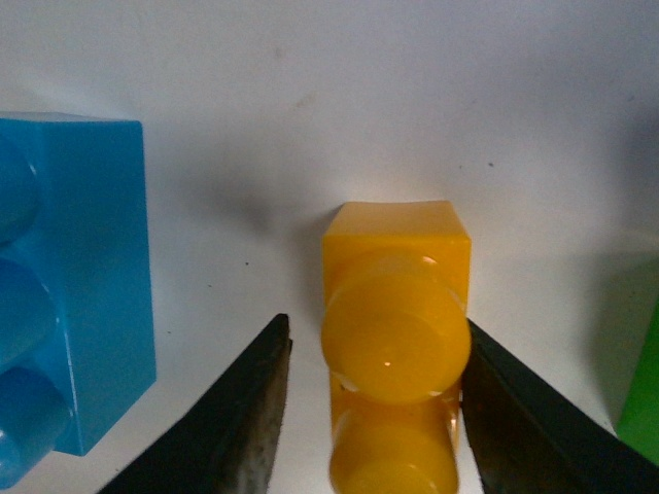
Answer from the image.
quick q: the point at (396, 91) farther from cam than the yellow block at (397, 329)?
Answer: Yes
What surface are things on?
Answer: They are on a plain, pale grey or white surface with a few small dark specks.
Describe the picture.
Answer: A close-up from above shows a yellow-orange studded toy block between two black gripper fingers, with a blue studded block on the left and part of a green object at the right edge.
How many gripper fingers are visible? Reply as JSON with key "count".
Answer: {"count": 2}
